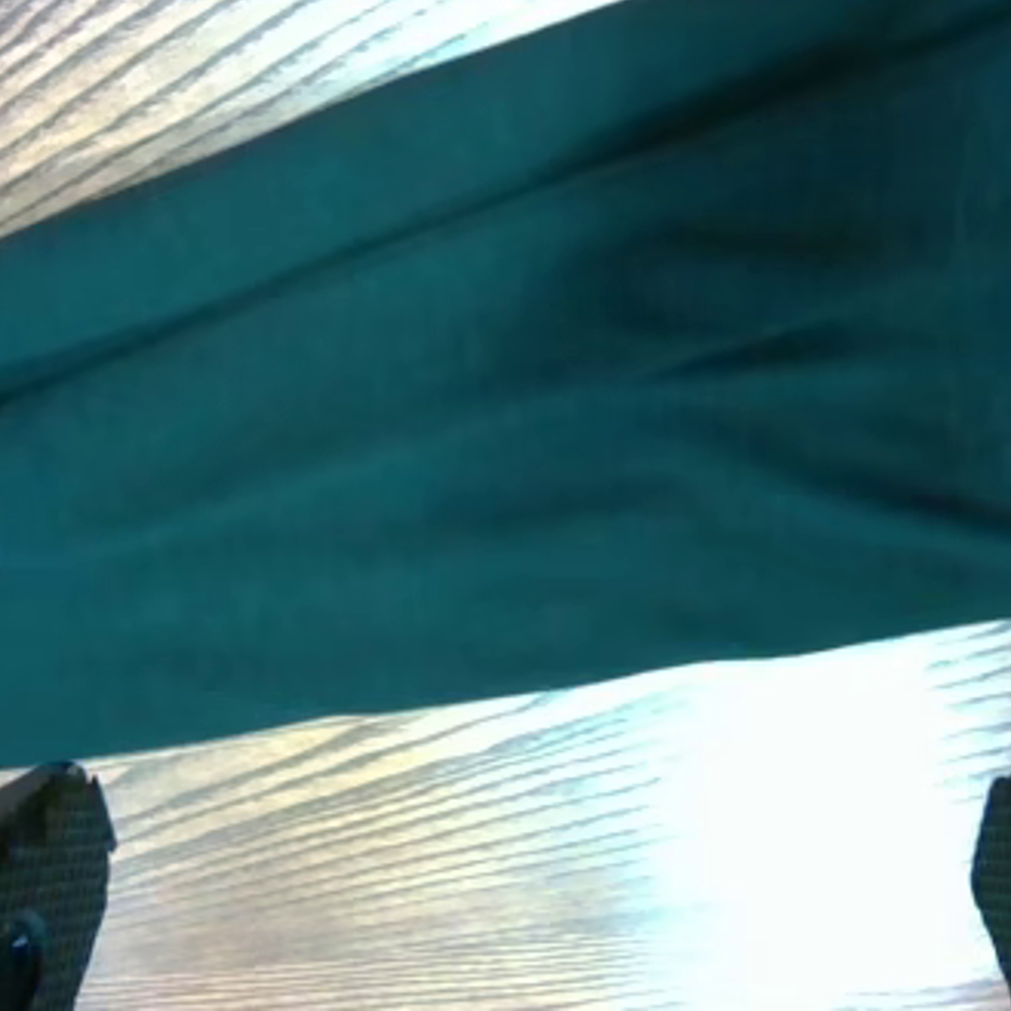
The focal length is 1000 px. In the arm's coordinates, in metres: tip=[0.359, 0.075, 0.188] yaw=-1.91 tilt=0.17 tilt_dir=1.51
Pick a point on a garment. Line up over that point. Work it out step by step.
Garment: at (689, 345)
Where the gripper would land: (661, 258)
Error right in the picture ≈ 0.009 m
Error up in the picture ≈ -0.023 m
Picture right, in the arm's axes = (cos(yaw), sin(yaw)) = (cos(-1.91), sin(-1.91)) = (-0.333, -0.943)
Picture up, in the arm's axes = (-sin(yaw), cos(yaw)) = (0.943, -0.333)
Move = error right × picture right + error up × picture up = 0.009 × (-0.333, -0.943) + (-0.023) × (0.943, -0.333) = (-0.025, -0.001) m
Target = tip + move = (0.359, 0.075) + (-0.025, -0.001) = (0.334, 0.074) m
Length of the move = √((-0.025)² + (-0.001)²) = 0.025 m
Lined up before the move (within 0.02 m)? 0.025 ≥ 0.02, so no
